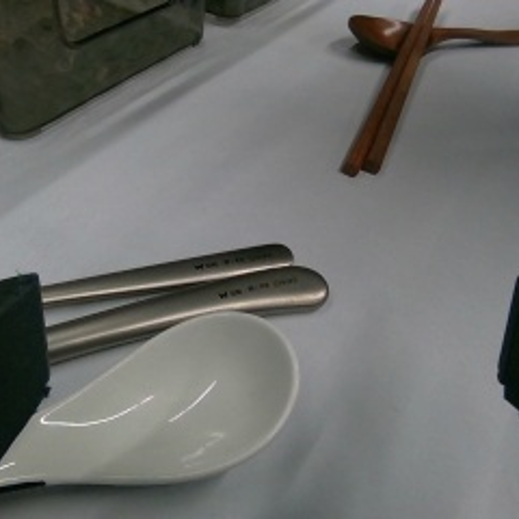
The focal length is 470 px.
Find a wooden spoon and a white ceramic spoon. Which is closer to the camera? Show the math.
Wooden spoon: pixel (379, 33), depth ≈ 29.4 cm
White ceramic spoon: pixel (189, 405), depth ≈ 12.7 cm
Comparison: 12.7 < 29.4
Closer to the camera: white ceramic spoon
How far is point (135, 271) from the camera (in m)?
0.164
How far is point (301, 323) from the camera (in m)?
0.161
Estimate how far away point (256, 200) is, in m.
0.201
